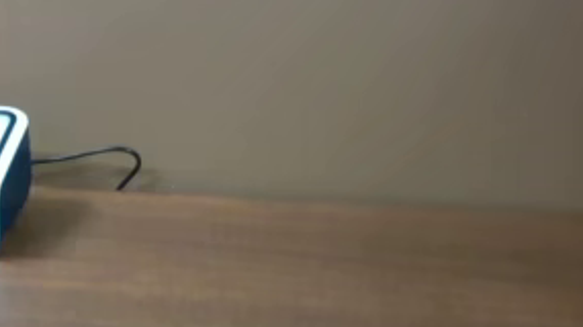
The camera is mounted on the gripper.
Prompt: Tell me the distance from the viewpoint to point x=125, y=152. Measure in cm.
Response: 62.2 centimeters.

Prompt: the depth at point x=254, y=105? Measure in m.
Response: 0.611 meters from the camera.

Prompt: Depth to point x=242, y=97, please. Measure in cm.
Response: Looks like 60.8 centimeters.

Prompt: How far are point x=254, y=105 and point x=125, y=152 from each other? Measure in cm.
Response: About 13.1 centimeters, straight-line.

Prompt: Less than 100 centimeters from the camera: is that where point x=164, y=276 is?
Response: Yes.

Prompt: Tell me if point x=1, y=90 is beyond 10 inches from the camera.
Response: Yes.

